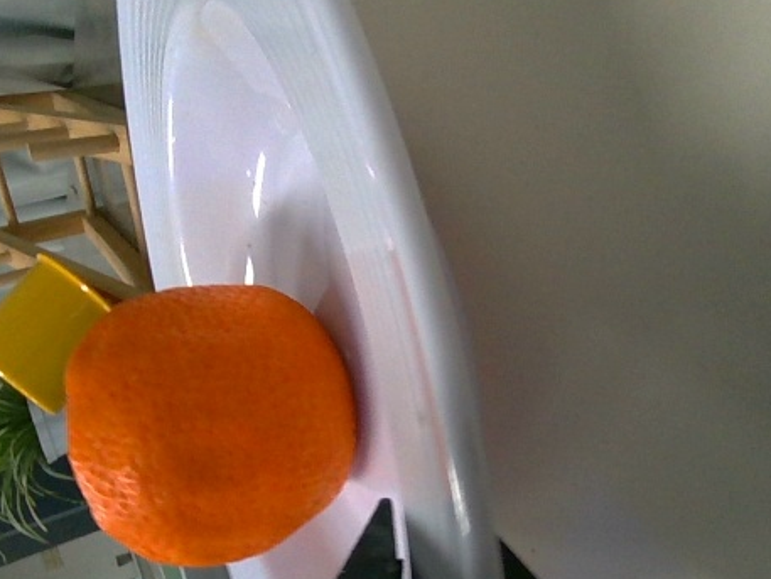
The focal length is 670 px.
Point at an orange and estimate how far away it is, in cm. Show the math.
Position in the image: (210, 402)
Endpoints: (68, 435), (354, 415)
Apparent span = √((354 - 68)² + (435 - 415)²) = 287 px
True span ≈ 6.3 cm
Depth = focal length · true span / apparent span = 670 · 6.3 / 287 = 14.7 cm
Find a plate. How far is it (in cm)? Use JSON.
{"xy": [277, 179], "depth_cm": 17.0}
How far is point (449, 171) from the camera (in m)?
0.121
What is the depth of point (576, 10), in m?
0.092
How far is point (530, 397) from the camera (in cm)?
12.0
